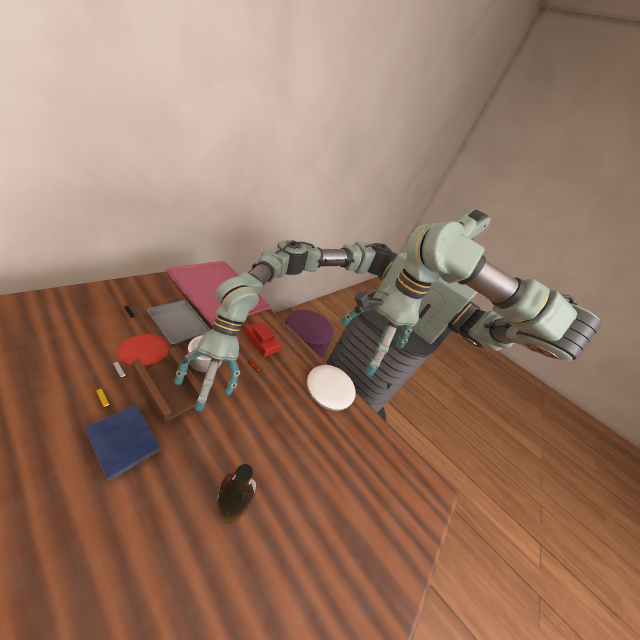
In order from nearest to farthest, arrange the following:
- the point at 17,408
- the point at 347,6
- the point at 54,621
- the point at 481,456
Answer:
the point at 54,621 → the point at 17,408 → the point at 347,6 → the point at 481,456

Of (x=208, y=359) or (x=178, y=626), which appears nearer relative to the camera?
(x=178, y=626)

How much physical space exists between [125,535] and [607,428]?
4.077 metres

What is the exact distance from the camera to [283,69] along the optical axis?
41.01 inches

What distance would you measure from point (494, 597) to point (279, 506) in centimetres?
147.3

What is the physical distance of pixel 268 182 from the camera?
1.332m

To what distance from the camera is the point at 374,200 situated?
2.199m

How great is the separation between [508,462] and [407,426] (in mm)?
822

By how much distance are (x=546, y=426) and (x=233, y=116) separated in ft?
10.832

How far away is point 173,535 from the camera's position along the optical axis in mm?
445

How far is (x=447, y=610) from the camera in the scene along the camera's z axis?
3.620ft

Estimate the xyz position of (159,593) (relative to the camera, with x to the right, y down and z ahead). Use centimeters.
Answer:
(-25.3, 43.1, 39.3)

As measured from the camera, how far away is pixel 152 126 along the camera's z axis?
0.867 m

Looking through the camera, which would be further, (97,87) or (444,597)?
(444,597)

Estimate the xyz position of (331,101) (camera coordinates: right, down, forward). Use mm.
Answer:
(59, -1130, 1292)

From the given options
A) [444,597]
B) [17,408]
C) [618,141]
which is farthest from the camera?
[618,141]

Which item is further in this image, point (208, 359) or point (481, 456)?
point (481, 456)

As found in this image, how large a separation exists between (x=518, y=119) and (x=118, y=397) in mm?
3673

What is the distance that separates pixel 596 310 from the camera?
96.34 inches

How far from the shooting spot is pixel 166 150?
93.7 cm

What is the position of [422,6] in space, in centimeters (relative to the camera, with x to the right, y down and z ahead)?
(54.0, -165.2, 131.6)

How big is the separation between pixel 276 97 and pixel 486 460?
8.230 feet

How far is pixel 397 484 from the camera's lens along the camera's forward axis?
64.7cm
